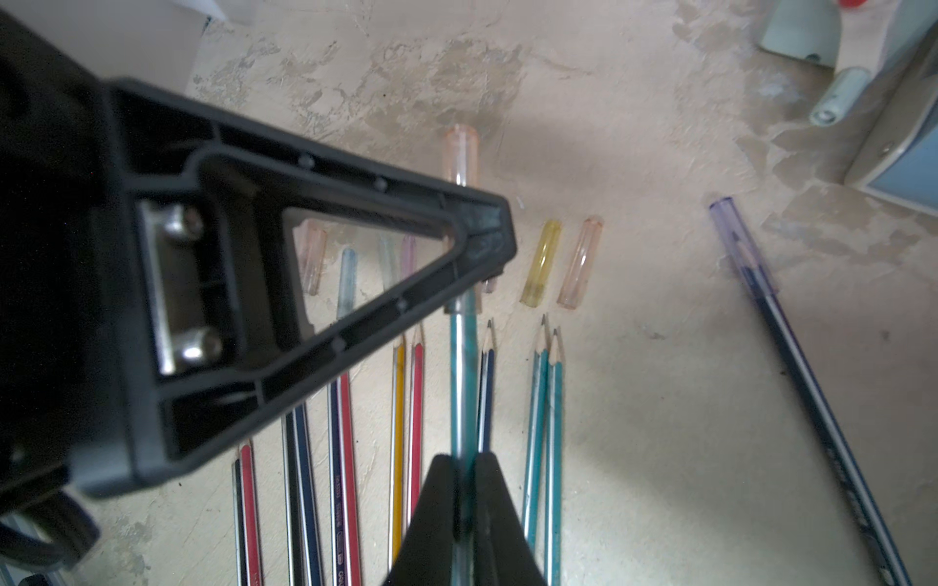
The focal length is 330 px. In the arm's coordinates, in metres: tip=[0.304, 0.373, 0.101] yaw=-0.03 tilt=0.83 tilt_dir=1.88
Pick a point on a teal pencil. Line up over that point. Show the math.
Teal pencil: at (460, 386)
Where the gripper would land: (521, 445)
Offset right in the picture ≈ -0.002 m
Offset up in the picture ≈ 0.024 m
Picture right, in the arm's axes = (cos(yaw), sin(yaw)) = (cos(-0.03), sin(-0.03)) = (1.000, -0.030)
Picture up, in the arm's axes = (-sin(yaw), cos(yaw)) = (0.030, 1.000)
Move = offset right × picture right + offset up × picture up = -0.002 × (1.000, -0.030) + 0.024 × (0.030, 1.000) = (-0.001, 0.024) m
Goal = tip + move = (0.304, 0.373) + (-0.001, 0.024) = (0.303, 0.397) m
Length of the move = √((-0.001)² + 0.024²) = 0.024 m
Lined up before moving (within 0.02 m)? 0.024 ≥ 0.02, so no
